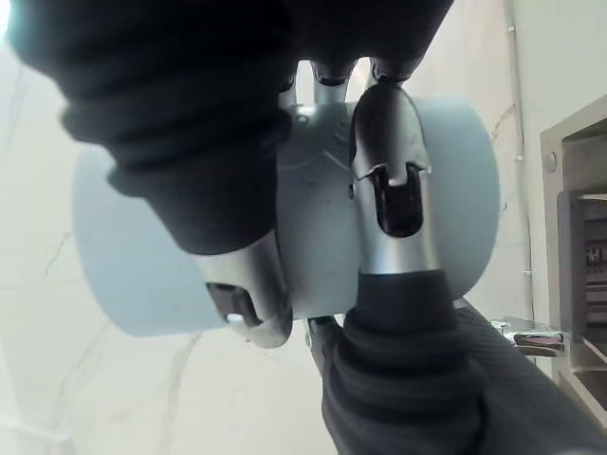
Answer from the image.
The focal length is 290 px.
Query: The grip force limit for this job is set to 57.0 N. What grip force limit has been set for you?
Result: 57.0 N
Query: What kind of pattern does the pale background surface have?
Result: Faint grey, marble-like veins.
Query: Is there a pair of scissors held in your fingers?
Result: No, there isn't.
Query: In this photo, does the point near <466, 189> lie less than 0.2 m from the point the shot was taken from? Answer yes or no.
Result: yes
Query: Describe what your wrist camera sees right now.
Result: Black and silver robotic fingers are wrapped around a pale blue-grey, rounded object in the middle of the view. Behind it is a whitish surface with faint grey veins, and a metal-framed fixture or compartment sits along the right edge.
